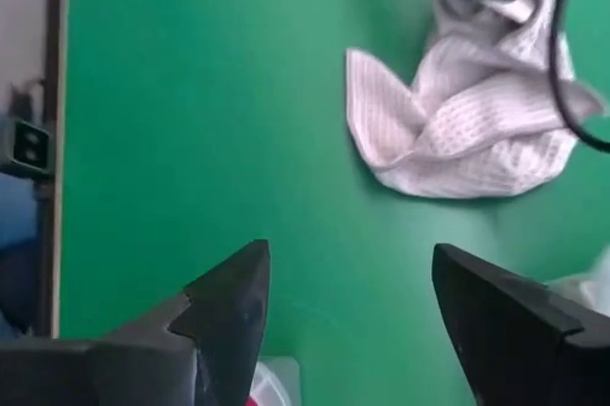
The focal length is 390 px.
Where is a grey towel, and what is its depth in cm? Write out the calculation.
Pixel: (470, 109)
Endpoints: (349, 128), (569, 56)
Apparent size = √((569 − 349)² + (128 − 56)²) = 231 px
Actual size ≈ 19.8 cm
Depth = focal length × actual size ÷ apparent size = 390 × 19.8 ÷ 231 = 33.4 cm
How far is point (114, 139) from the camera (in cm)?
38.4
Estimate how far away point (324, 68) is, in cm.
37.0
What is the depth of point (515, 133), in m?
0.311
